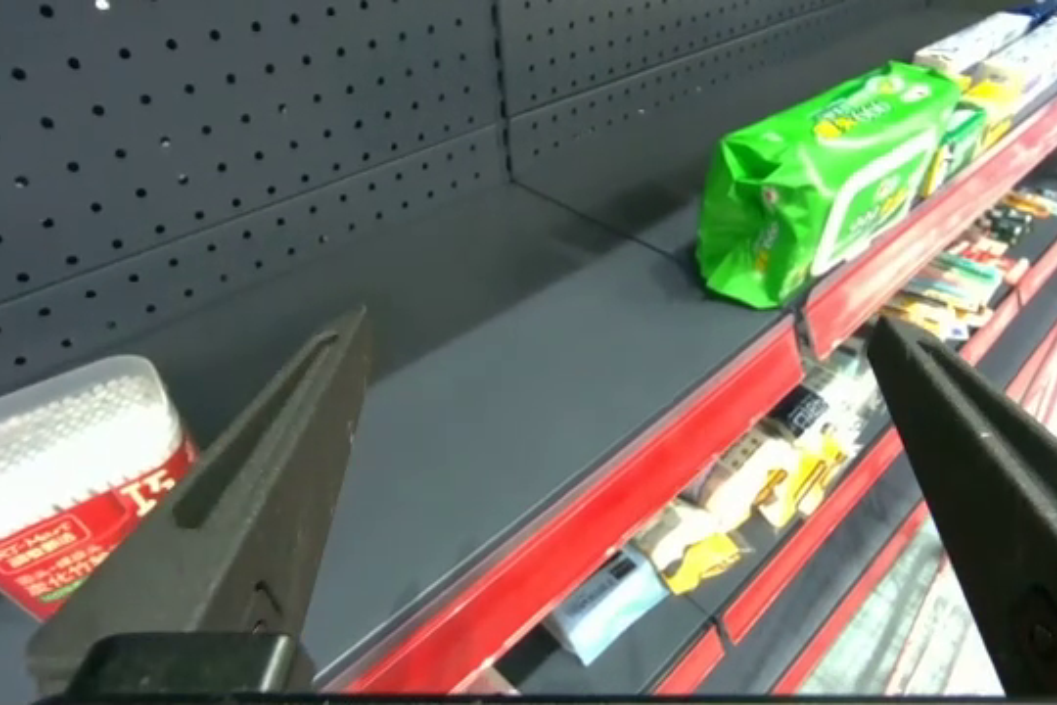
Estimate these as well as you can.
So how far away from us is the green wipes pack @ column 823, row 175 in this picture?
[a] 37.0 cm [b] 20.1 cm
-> a
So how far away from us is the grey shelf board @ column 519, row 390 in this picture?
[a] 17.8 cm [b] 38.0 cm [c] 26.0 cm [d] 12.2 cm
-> b
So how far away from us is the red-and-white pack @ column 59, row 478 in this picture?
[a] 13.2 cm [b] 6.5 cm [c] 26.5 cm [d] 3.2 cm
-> c
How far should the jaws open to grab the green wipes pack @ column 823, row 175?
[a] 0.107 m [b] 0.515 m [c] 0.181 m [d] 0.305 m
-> a
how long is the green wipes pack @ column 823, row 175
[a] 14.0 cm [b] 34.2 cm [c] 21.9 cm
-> c
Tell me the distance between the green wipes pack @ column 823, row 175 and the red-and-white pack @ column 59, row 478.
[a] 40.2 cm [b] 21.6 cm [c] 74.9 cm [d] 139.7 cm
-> a
